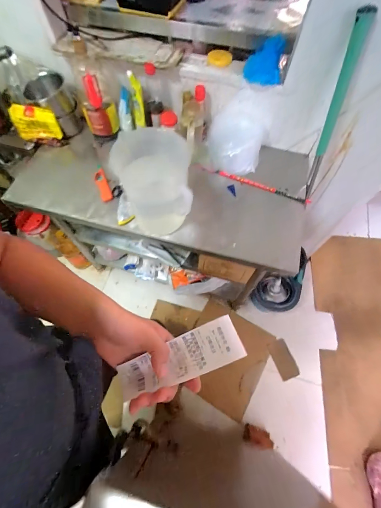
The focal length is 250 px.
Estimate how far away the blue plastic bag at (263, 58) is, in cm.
78.3
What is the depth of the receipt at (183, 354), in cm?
32.8
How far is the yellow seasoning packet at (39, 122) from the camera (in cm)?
87.5
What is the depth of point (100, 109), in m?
0.830
